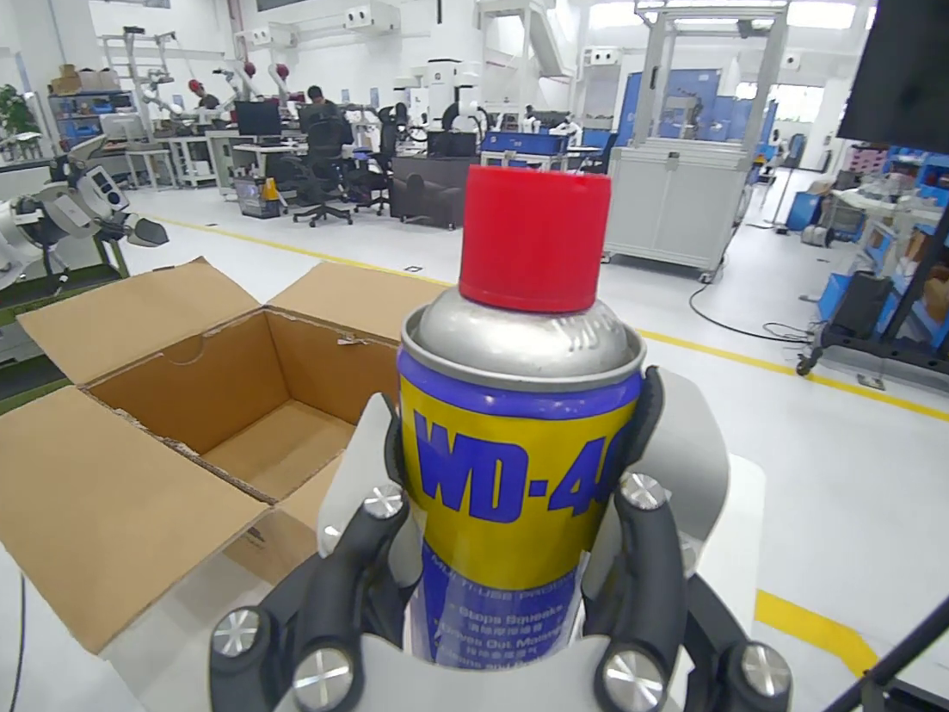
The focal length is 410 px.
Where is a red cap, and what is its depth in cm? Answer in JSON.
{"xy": [532, 244], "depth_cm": 8.1}
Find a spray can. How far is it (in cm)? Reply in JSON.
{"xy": [520, 374], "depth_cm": 8.3}
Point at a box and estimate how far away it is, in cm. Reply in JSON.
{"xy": [206, 415], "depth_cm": 52.1}
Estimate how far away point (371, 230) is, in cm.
413.8
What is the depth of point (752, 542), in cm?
44.8
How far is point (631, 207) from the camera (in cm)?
316.3
